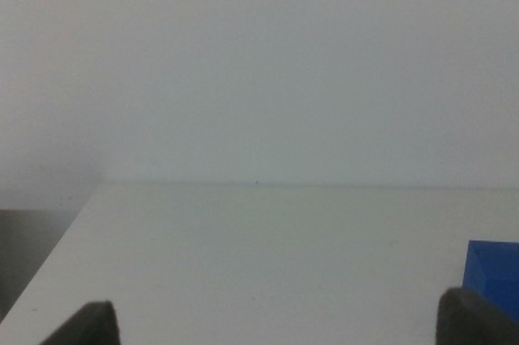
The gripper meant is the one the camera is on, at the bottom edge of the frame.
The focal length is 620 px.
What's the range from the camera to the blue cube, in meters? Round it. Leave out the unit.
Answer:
0.39
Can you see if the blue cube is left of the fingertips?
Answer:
No
